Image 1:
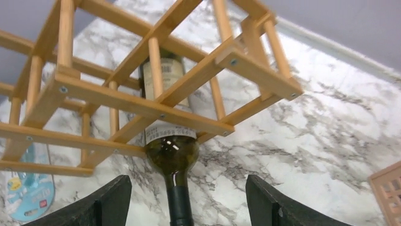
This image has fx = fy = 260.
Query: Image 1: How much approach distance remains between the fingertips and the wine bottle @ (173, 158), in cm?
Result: ~12.5 cm
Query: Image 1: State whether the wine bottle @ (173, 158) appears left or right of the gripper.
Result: Left
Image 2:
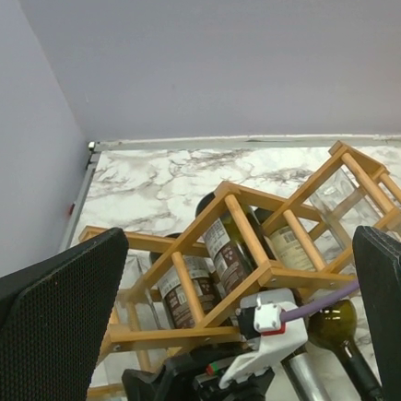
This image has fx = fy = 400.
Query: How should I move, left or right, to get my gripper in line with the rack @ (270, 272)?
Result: Right
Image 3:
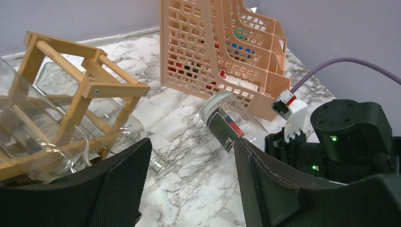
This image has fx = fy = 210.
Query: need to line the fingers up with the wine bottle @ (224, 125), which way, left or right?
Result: Right
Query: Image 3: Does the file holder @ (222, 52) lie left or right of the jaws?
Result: Right
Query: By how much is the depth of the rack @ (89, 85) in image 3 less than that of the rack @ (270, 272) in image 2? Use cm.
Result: 13.7 cm
